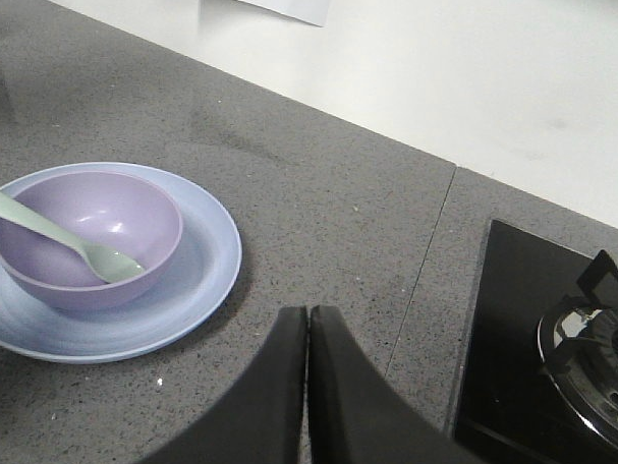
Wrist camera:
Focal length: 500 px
(1) Given 10 inches, is the point at (148, 312) nearer the camera than that?
Solution: no
(2) From the point at (379, 382), how far is the point at (355, 319), in inches?
Solution: About 14.3 inches.
(3) How do the point at (305, 81) and the point at (355, 319) compare, which is closer to the camera?
Solution: The point at (355, 319) is closer to the camera.
